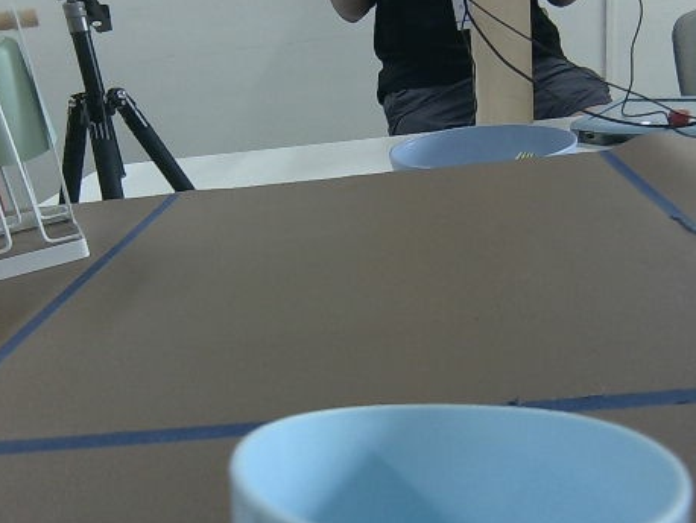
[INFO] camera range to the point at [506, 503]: 16.0 cm
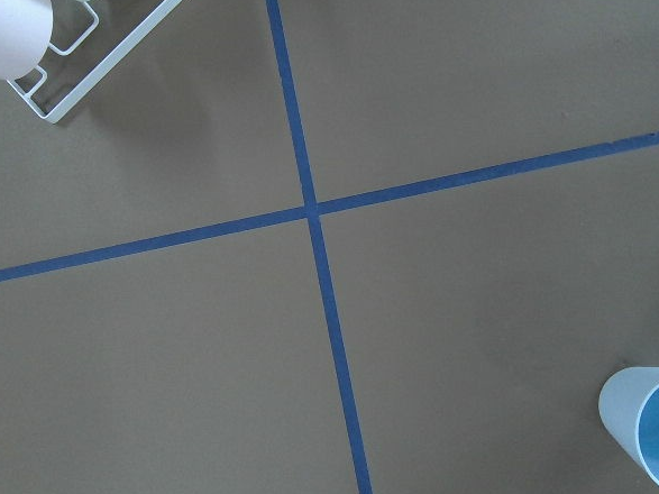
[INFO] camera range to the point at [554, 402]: 39.0 cm
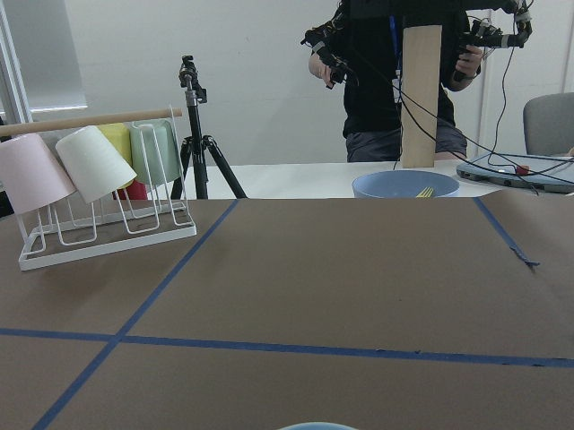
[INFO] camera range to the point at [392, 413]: 28.4 cm
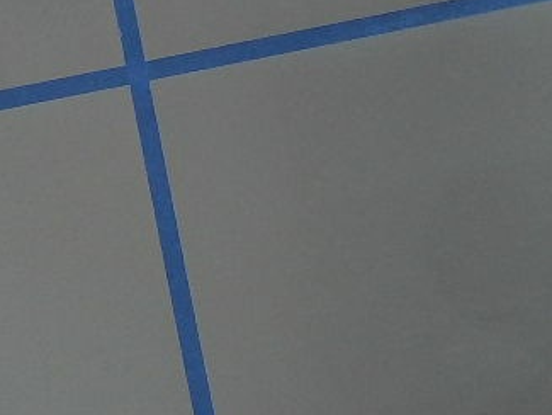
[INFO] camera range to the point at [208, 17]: 39.0 cm
